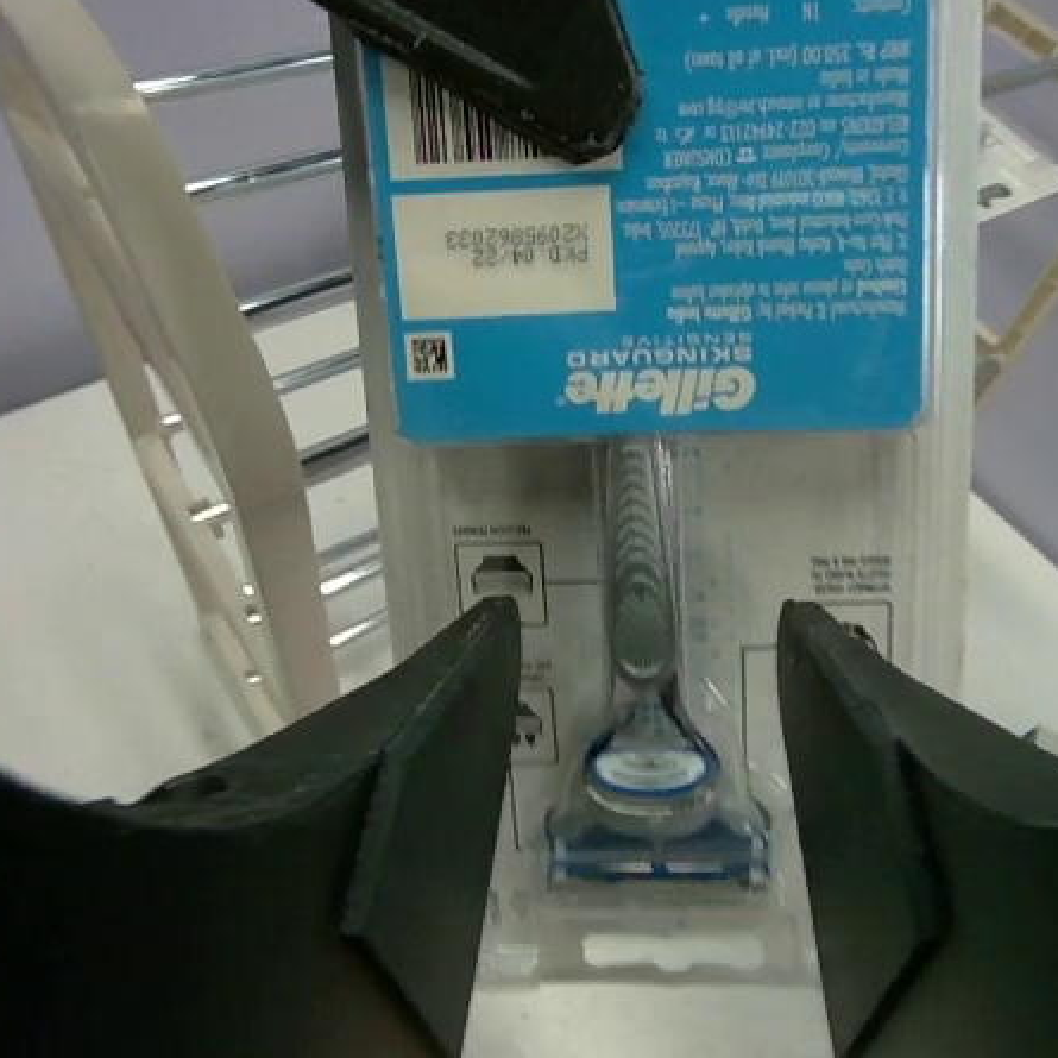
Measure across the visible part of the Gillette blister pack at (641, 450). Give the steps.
Actual size: about 8.9 cm
Edge pixels: (376, 450), (968, 450)
Apparent size = 968 - 376 = 592 px
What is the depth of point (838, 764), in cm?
9.5
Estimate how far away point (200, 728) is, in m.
0.534
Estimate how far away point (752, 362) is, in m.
0.126
